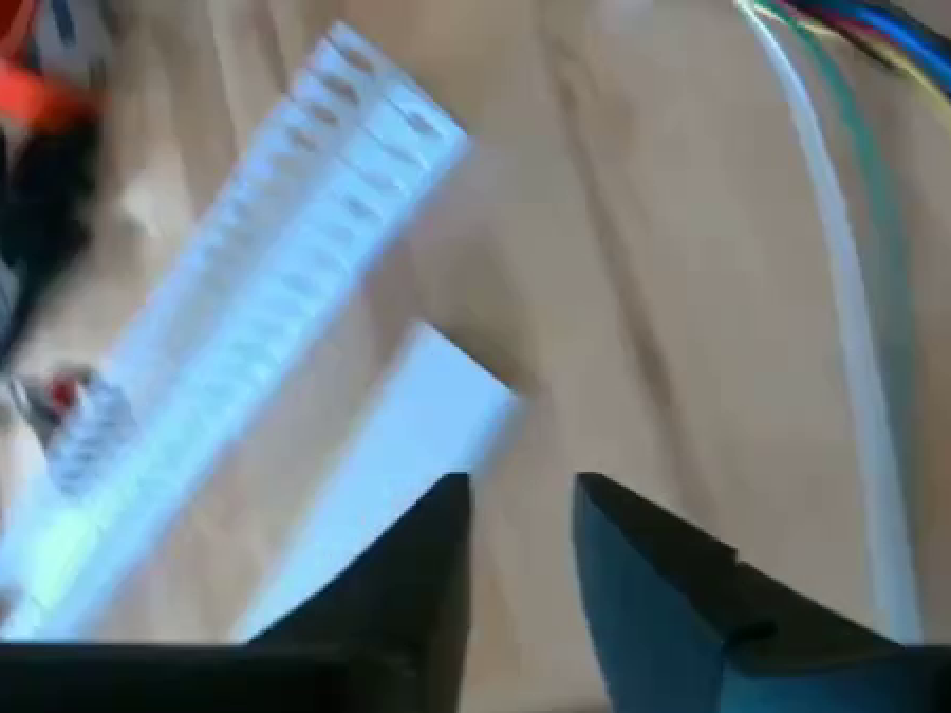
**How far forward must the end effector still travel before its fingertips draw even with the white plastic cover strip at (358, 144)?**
around 0.185 metres

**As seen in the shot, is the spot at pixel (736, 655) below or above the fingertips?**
below

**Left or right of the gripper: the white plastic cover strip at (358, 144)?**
left

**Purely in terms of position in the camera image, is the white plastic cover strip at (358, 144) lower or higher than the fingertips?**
higher

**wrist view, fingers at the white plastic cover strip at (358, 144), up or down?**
up

